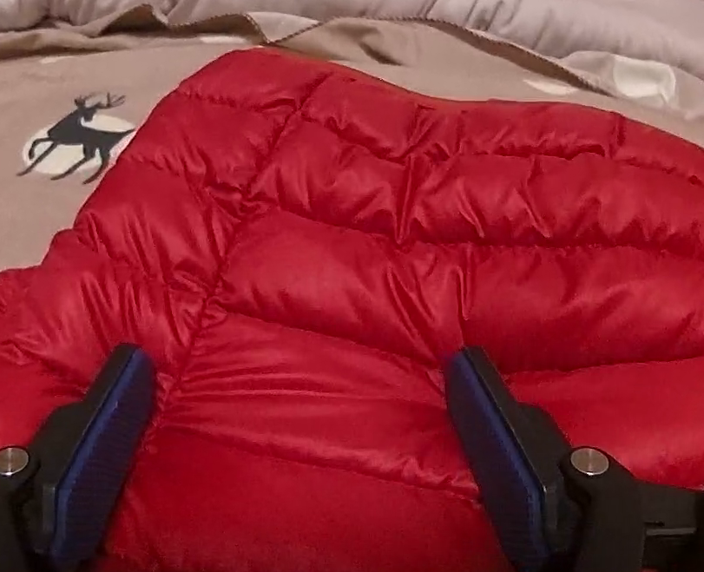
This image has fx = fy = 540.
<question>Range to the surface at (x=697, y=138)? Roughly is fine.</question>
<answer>34 cm</answer>
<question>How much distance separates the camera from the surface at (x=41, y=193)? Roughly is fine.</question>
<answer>24 cm</answer>
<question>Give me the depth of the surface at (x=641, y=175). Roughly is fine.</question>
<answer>13 cm</answer>
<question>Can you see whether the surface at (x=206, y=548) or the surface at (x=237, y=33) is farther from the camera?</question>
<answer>the surface at (x=237, y=33)</answer>
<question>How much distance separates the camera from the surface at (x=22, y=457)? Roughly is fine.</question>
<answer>7 cm</answer>
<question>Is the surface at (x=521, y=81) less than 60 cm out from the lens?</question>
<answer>yes</answer>
